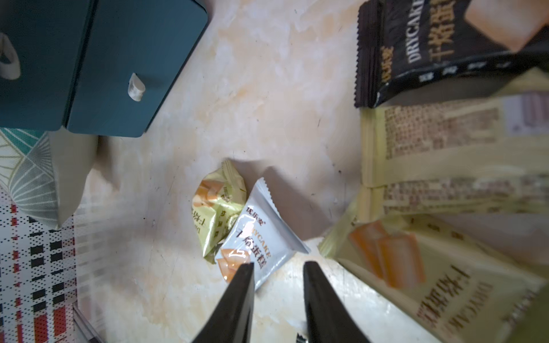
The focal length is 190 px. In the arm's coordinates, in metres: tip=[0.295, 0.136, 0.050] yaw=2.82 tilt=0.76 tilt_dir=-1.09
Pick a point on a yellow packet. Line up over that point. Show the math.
Yellow packet: pixel (458, 286)
Going straight down, the gripper lands at: (306, 256)
Offset right in the image ≈ 0.070 m
Offset up in the image ≈ 0.006 m, after correcting for the viewing angle (in raw pixels, the point is below the landing spot)
Image right, in the arm's axes = (cos(yaw), sin(yaw)) = (cos(2.82), sin(2.82)) = (-0.949, 0.316)
Image up, in the arm's axes = (-sin(yaw), cos(yaw)) = (-0.316, -0.949)
Move = offset right × image right + offset up × image up = 0.070 × (-0.949, 0.316) + 0.006 × (-0.316, -0.949) = (-0.068, 0.016) m
Goal = tip + move = (0.295, 0.136) + (-0.068, 0.016) = (0.227, 0.152) m
Length of the move = √((-0.068)² + 0.016²) = 0.070 m
Lined up already (within 0.02 m)? 0.070 ≥ 0.02, so no
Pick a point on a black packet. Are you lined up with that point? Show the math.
Black packet: pixel (445, 50)
Going straight down, the gripper lands at: (306, 256)
Offset right in the image ≈ 0.067 m
Offset up in the image ≈ 0.094 m
Image right, in the arm's axes = (cos(yaw), sin(yaw)) = (cos(2.82), sin(2.82)) = (-0.949, 0.316)
Image up, in the arm's axes = (-sin(yaw), cos(yaw)) = (-0.316, -0.949)
Move = offset right × image right + offset up × image up = 0.067 × (-0.949, 0.316) + 0.094 × (-0.316, -0.949) = (-0.093, -0.068) m
Goal = tip + move = (0.295, 0.136) + (-0.093, -0.068) = (0.202, 0.068) m
Length of the move = √((-0.093)² + (-0.068)²) = 0.115 m
Lined up (within 0.02 m)? 0.115 ≥ 0.02, so no
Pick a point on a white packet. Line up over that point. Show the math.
White packet: pixel (262, 241)
Going straight down, the gripper lands at: (306, 256)
Offset right in the image ≈ -0.027 m
Offset up in the image ≈ 0.008 m
Image right, in the arm's axes = (cos(yaw), sin(yaw)) = (cos(2.82), sin(2.82)) = (-0.949, 0.316)
Image up, in the arm's axes = (-sin(yaw), cos(yaw)) = (-0.316, -0.949)
Move = offset right × image right + offset up × image up = -0.027 × (-0.949, 0.316) + 0.008 × (-0.316, -0.949) = (0.023, -0.016) m
Goal = tip + move = (0.295, 0.136) + (0.023, -0.016) = (0.318, 0.120) m
Length of the move = √(0.023² + (-0.016)²) = 0.028 m
Lined up already (within 0.02 m)? 0.028 ≥ 0.02, so no
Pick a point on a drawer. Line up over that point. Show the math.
Drawer: pixel (143, 37)
Going straight down, the gripper lands at: (306, 256)
Offset right in the image ≈ -0.136 m
Offset up in the image ≈ 0.161 m
Image right, in the arm's axes = (cos(yaw), sin(yaw)) = (cos(2.82), sin(2.82)) = (-0.949, 0.316)
Image up, in the arm's axes = (-sin(yaw), cos(yaw)) = (-0.316, -0.949)
Move = offset right × image right + offset up × image up = -0.136 × (-0.949, 0.316) + 0.161 × (-0.316, -0.949) = (0.078, -0.196) m
Goal = tip + move = (0.295, 0.136) + (0.078, -0.196) = (0.373, -0.060) m
Length of the move = √(0.078² + (-0.196)²) = 0.211 m
Lined up already (within 0.02 m)? 0.211 ≥ 0.02, so no
